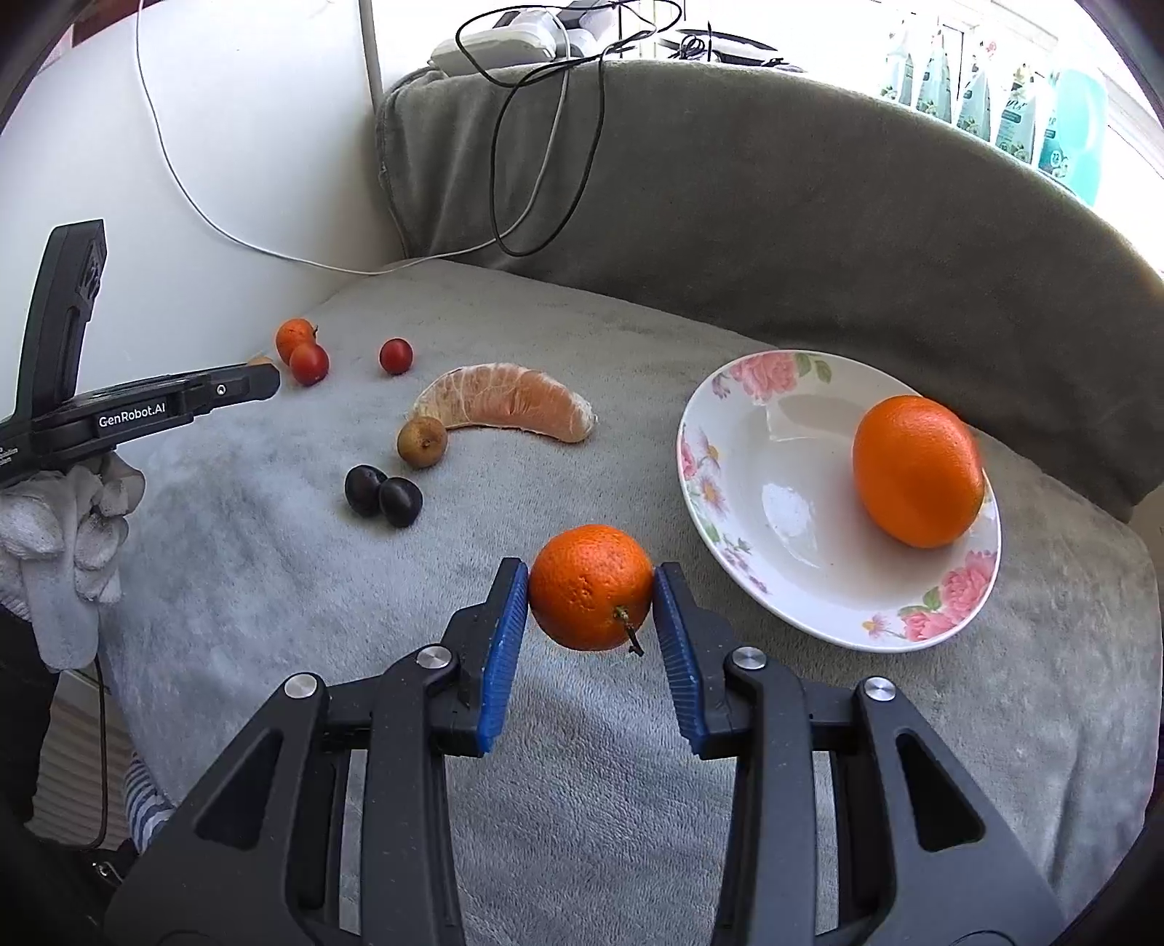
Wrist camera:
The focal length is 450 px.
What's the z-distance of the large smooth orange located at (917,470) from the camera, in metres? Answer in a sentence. The large smooth orange located at (917,470) sits 0.153 m from the camera.
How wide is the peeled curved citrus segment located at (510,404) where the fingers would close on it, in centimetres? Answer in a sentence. The estimated width of the peeled curved citrus segment located at (510,404) is 3.8 cm.
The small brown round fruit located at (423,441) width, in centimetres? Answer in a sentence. In reality, the small brown round fruit located at (423,441) is 2.7 cm wide.
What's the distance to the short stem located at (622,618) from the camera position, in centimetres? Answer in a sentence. The short stem located at (622,618) lies at roughly 11.0 cm from the camera.
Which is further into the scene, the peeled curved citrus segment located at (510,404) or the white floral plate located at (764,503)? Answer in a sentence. Between the peeled curved citrus segment located at (510,404) and the white floral plate located at (764,503), the greater distance from the camera belongs to the peeled curved citrus segment.
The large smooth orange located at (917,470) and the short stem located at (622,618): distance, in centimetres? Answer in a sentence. From the large smooth orange located at (917,470) to the short stem located at (622,618) it is 14.4 cm.
